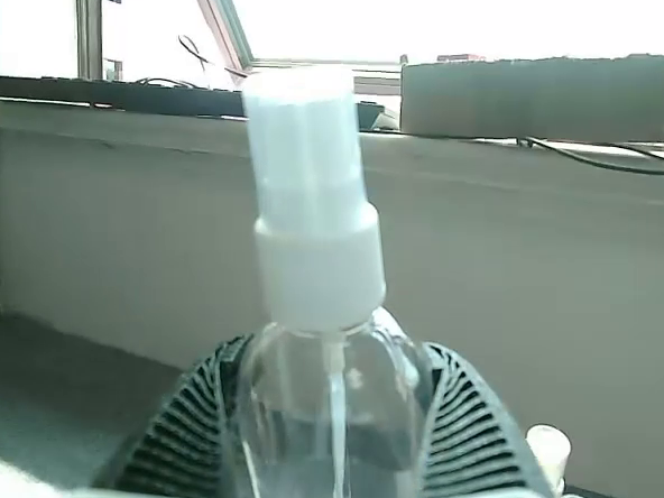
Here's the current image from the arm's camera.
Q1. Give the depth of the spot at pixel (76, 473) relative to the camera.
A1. 0.39 m

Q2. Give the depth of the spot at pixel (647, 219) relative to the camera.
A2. 0.34 m

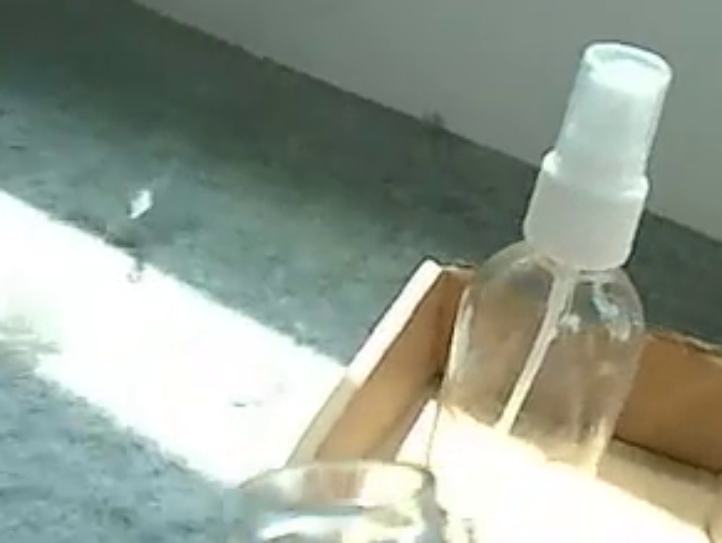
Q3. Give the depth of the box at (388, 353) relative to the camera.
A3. 0.29 m

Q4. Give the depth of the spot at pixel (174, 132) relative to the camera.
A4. 0.49 m

